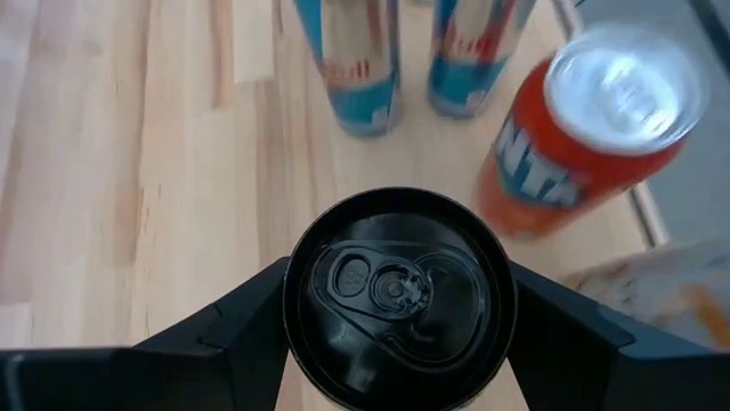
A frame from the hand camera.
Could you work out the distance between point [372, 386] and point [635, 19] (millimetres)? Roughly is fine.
1710

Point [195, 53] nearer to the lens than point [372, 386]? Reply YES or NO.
NO

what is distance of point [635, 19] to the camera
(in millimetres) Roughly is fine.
1300

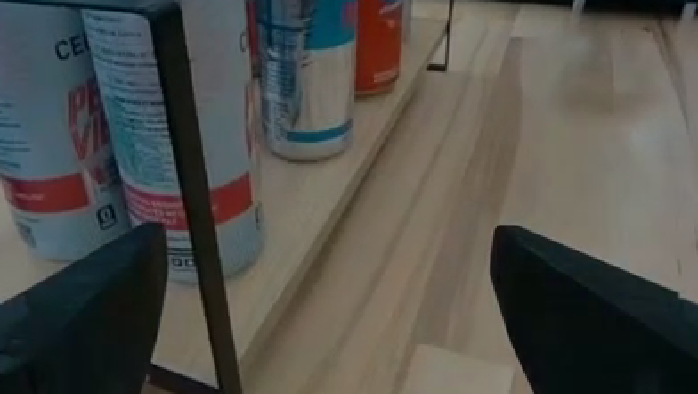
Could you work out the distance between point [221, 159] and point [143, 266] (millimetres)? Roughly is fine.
126

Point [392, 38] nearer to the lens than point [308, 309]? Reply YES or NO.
NO

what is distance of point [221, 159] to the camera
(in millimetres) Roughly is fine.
208

